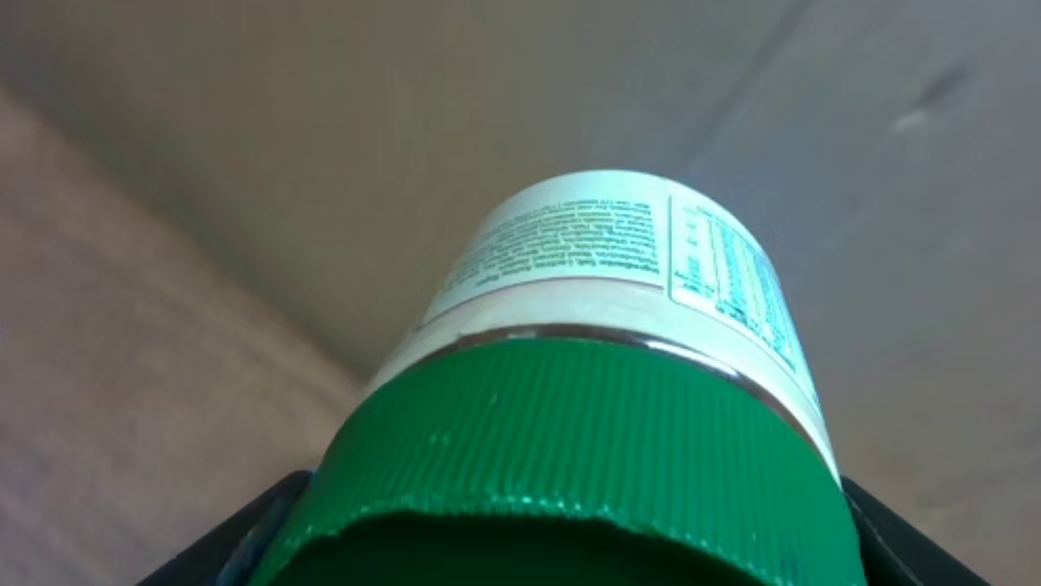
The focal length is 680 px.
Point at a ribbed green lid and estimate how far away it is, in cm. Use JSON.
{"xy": [567, 494], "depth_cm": 5.5}
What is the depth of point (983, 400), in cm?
21.3
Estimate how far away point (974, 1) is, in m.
0.178
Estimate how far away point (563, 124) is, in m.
0.233
